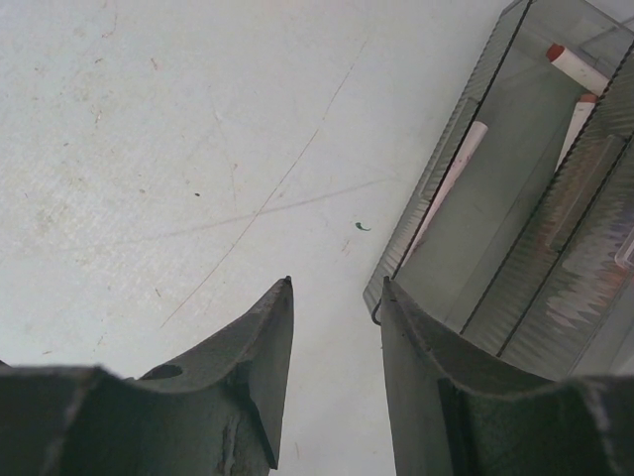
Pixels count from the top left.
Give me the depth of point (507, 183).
Approx. 0.319 meters.
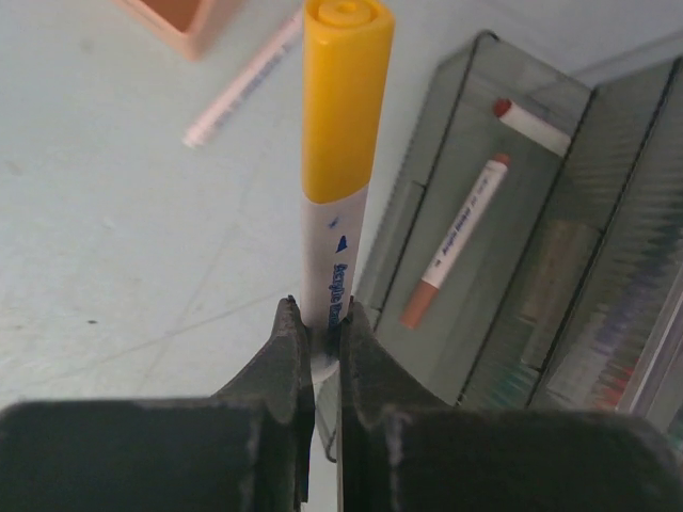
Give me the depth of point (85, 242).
Approx. 0.257 meters.
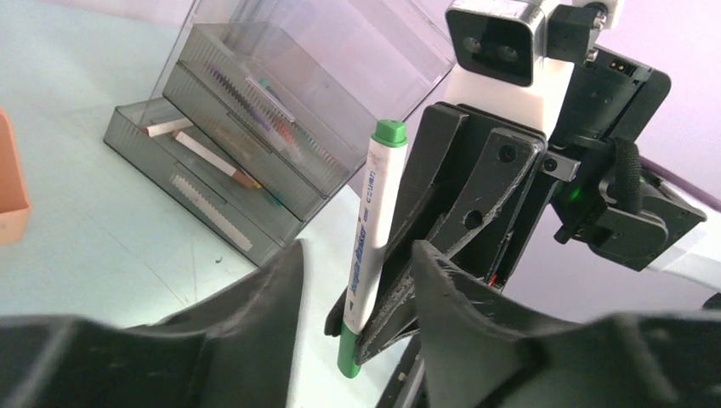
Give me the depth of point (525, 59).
Approx. 0.155 meters.
